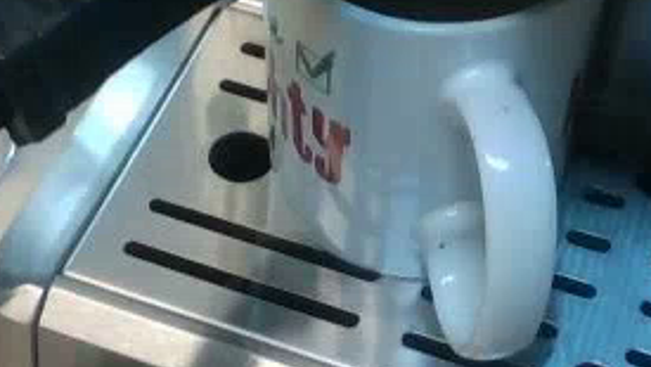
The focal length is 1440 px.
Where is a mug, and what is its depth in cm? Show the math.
Location: (415, 129)
Edge pixels: (271, 123), (569, 123)
Size in the image = 569 − 271 = 298 px
Actual size ≈ 7.4 cm
Distance = focal length × actual size / size in the image = 1440 × 7.4 / 298 = 35.8 cm
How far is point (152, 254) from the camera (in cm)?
38.7
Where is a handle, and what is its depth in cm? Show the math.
Location: (488, 254)
Edge pixels: (487, 65), (487, 358)
Size in the image = 358 − 65 = 293 px
Actual size ≈ 6.8 cm
Distance = focal length × actual size / size in the image = 1440 × 6.8 / 293 = 33.4 cm
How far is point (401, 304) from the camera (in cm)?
37.4
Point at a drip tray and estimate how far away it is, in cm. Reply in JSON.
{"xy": [211, 344], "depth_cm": 36.7}
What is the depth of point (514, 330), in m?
0.319
